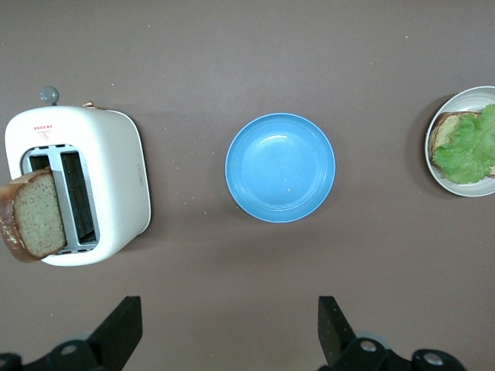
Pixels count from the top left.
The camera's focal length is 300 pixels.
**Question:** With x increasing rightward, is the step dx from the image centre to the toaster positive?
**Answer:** No

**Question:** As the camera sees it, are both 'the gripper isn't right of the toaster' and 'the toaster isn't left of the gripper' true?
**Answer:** No

